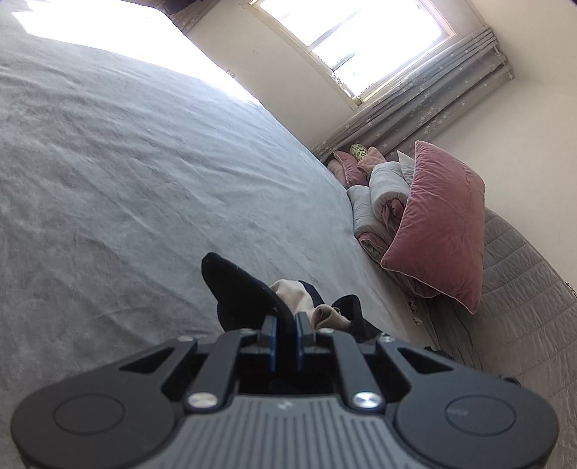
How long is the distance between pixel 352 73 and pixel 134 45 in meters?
2.213

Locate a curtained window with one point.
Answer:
(355, 36)

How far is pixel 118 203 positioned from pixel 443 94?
2.708 m

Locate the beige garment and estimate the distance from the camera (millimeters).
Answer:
[299,299], 319 millimeters

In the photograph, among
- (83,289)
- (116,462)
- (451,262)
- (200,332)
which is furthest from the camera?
(451,262)

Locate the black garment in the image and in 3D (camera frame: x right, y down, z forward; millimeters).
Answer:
(242, 295), at (-24, 32, 142)

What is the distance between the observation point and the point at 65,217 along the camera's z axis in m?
0.198

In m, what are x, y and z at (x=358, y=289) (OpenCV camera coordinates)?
(0.176, 0.137, 0.679)

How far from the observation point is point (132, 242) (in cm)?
25.1

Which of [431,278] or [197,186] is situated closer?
[197,186]

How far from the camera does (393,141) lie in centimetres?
231.4

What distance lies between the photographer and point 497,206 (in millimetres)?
1358

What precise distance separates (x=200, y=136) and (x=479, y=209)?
3.362 ft

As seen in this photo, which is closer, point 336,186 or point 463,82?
point 336,186

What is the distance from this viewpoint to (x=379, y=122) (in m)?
2.214

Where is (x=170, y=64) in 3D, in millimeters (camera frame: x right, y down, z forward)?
(-354, -524, 687)

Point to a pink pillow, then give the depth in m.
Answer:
(438, 228), 0.860 m

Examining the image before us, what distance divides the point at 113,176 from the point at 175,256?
0.414ft

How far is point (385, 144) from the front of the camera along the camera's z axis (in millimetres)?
2330

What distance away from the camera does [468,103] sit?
6.850 feet

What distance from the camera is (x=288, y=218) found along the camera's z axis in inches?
24.66
